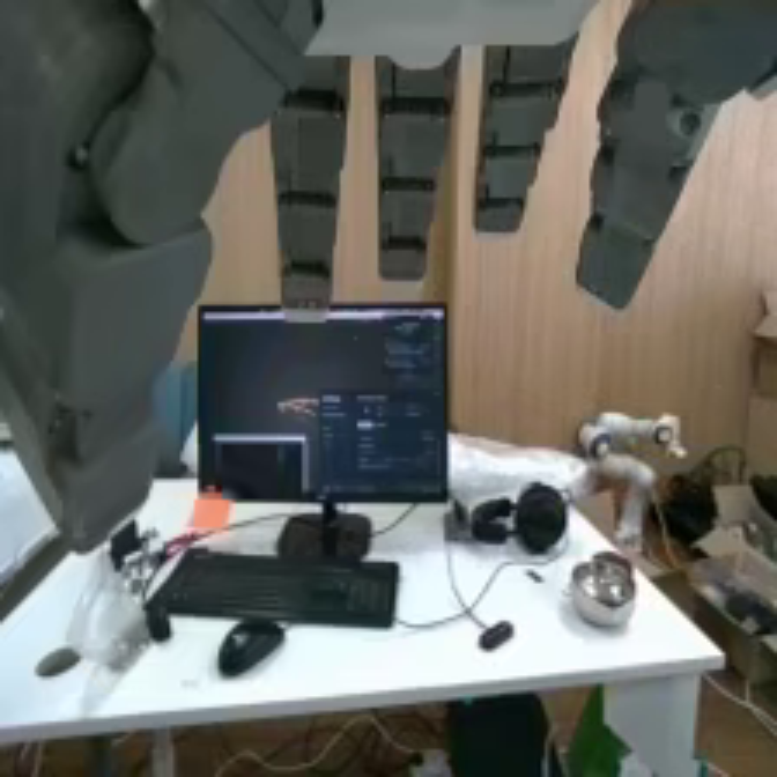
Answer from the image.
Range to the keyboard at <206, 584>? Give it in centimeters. About 88.8 cm.
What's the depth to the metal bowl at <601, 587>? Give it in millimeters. 836 mm.
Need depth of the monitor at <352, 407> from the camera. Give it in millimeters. Approximately 1027 mm.
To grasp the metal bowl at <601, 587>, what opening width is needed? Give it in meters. 0.105 m wide.
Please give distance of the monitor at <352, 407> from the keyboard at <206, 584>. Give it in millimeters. They're about 385 mm apart.
